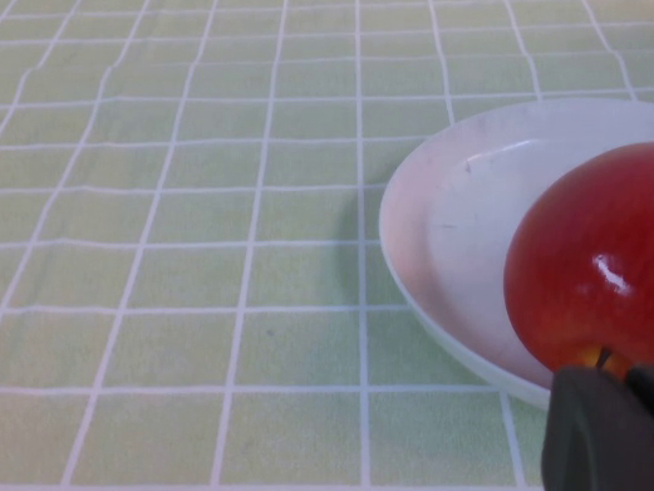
How far is the spot at pixel 343,101 to the spot at pixel 325,249?
[1] 0.072 metres
[2] 0.042 metres
[3] 0.211 metres
[4] 0.123 metres
Answer: [4]
From this vantage point, how far off is the spot at pixel 325,249?
[1] 0.681 metres
[2] 0.330 metres
Answer: [2]
Are the camera and the spot at pixel 621,34 separated by more than 0.19 metres?
[1] Yes
[2] No
Answer: [1]
From the camera's viewpoint, is the spot at pixel 629,430 closer in than the spot at pixel 274,399?
[1] No
[2] Yes
Answer: [2]
Give the depth of the spot at pixel 210,133 relative to the camera.
[1] 0.403 metres
[2] 0.242 metres
Answer: [1]
I'm wondering how far the spot at pixel 621,34 is from the spot at pixel 629,430.
[1] 0.430 metres
[2] 0.206 metres
Answer: [1]
how far between the spot at pixel 274,399 and the spot at pixel 210,133
[1] 0.180 metres
[2] 0.375 metres
Answer: [1]
Estimate the distance from the camera to the spot at pixel 343,101.
[1] 0.847 metres
[2] 3.409 metres
[3] 1.699 metres
[4] 0.422 metres
Answer: [4]
